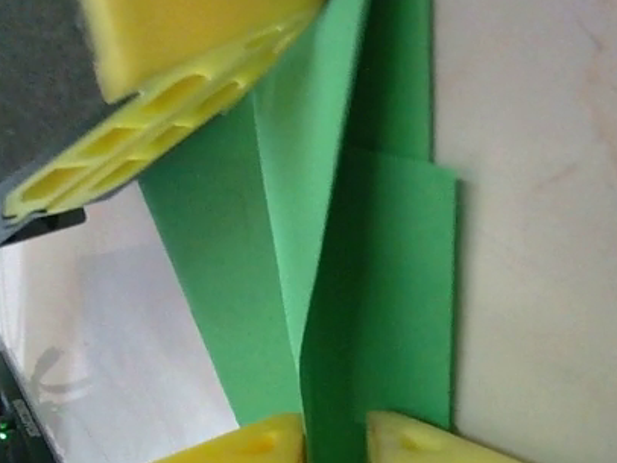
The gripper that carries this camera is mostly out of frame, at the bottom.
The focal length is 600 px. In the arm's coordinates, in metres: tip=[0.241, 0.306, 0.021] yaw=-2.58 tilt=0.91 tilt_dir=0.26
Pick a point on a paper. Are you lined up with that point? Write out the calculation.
Paper: at (379, 275)
Where the gripper would land, going straight down: (346, 438)
Error right in the picture ≈ 0.000 m
Error up in the picture ≈ 0.026 m
Picture right, in the arm's axes = (cos(yaw), sin(yaw)) = (cos(-2.58), sin(-2.58)) = (-0.846, -0.533)
Picture up, in the arm's axes = (-sin(yaw), cos(yaw)) = (0.533, -0.846)
Move = error right · picture right + error up · picture up = 0.000 · (-0.846, -0.533) + 0.026 · (0.533, -0.846) = (0.014, -0.022) m
Target = tip + move = (0.241, 0.306) + (0.014, -0.022) = (0.255, 0.284) m
Distance to move = √(0.014² + (-0.022)²) = 0.026 m
Lined up (within 0.02 m)? 0.026 ≥ 0.02, so no
